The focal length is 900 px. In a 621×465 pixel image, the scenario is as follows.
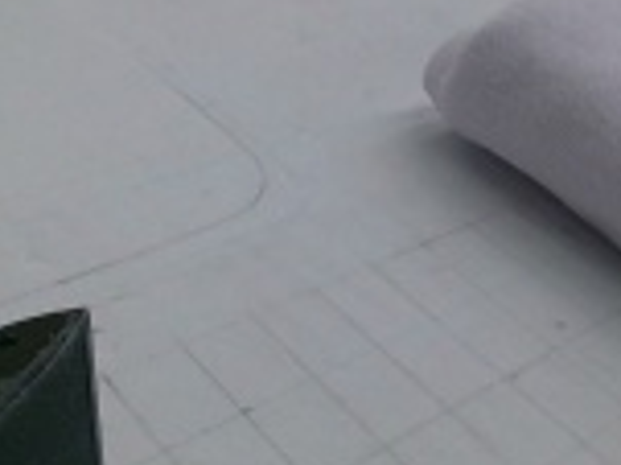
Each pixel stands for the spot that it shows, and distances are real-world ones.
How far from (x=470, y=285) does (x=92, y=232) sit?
0.099 metres

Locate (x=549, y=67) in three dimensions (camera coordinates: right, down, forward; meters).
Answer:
(0.065, -0.044, 0.247)

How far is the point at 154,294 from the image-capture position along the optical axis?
8.43 inches

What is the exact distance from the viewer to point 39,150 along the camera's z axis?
25.6cm

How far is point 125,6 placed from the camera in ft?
1.114

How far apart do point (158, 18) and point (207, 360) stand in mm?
176

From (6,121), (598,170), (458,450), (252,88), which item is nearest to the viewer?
(458,450)

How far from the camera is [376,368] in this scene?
0.205 meters

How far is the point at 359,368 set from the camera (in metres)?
0.204

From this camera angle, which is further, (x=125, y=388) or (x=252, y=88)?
(x=252, y=88)

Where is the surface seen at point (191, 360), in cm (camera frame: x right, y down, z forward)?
(-2.6, 2.9, 19.8)

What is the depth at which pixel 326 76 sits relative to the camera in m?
0.321

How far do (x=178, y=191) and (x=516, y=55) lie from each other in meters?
0.101

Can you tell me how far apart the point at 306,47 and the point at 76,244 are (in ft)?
0.472

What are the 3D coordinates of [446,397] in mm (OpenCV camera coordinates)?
(31, 38, 200)

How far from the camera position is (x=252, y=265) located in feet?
0.749

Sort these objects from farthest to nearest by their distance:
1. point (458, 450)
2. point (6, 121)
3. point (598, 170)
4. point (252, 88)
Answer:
1. point (252, 88)
2. point (6, 121)
3. point (598, 170)
4. point (458, 450)

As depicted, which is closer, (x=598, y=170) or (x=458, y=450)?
(x=458, y=450)

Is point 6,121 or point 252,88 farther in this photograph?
point 252,88

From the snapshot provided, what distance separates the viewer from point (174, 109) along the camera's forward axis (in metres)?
0.285

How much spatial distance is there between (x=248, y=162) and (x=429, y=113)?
76mm

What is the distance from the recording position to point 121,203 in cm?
24.2

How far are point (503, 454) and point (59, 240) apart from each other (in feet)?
0.391
